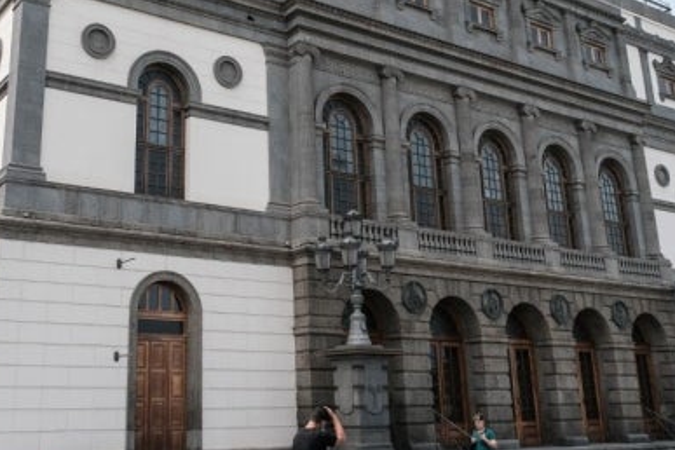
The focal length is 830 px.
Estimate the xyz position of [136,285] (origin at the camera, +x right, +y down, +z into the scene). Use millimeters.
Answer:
(-4566, 1374, 18601)

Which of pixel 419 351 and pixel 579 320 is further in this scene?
pixel 579 320

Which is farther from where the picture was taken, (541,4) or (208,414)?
(541,4)

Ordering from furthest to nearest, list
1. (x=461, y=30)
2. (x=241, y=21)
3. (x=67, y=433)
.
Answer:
(x=461, y=30) → (x=241, y=21) → (x=67, y=433)

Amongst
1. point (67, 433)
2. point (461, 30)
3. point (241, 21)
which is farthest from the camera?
point (461, 30)

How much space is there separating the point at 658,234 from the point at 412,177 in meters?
11.6

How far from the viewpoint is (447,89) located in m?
26.2

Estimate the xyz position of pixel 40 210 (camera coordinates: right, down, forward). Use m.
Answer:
(-6.45, -0.31, 17.47)

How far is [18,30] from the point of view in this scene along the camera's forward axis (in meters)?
18.1

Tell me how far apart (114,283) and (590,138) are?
18.6 m

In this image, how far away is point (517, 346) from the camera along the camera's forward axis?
85.3 feet

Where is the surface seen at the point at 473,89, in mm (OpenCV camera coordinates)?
(4300, -4330, 26729)

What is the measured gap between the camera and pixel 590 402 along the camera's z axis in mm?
27504

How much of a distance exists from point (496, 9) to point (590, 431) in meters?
13.9

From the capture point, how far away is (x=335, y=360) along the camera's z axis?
19364 mm

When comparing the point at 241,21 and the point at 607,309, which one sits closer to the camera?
the point at 241,21

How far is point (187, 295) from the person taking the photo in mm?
19447

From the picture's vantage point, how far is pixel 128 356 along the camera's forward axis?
18163mm

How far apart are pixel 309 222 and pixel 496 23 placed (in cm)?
1165

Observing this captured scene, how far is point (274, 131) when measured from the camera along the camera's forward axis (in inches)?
862

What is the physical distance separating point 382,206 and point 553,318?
6.73 m

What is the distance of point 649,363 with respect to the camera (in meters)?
29.7

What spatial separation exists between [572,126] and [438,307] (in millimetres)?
9461
